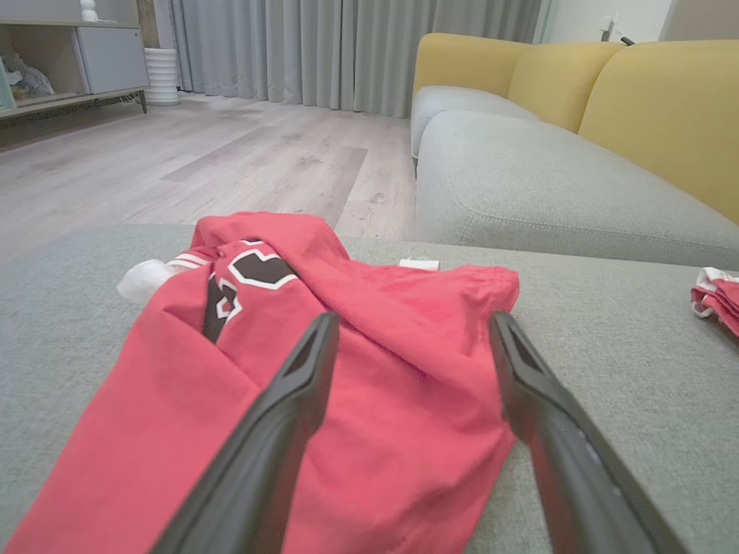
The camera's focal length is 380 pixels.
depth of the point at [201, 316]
18.1 centimeters.
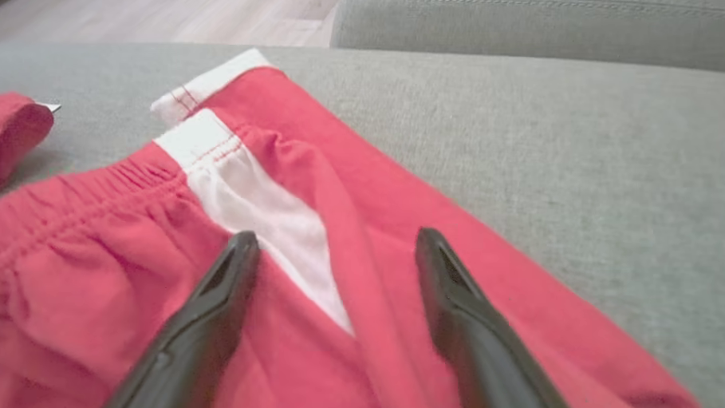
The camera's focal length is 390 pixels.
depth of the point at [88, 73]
26.0 centimeters.
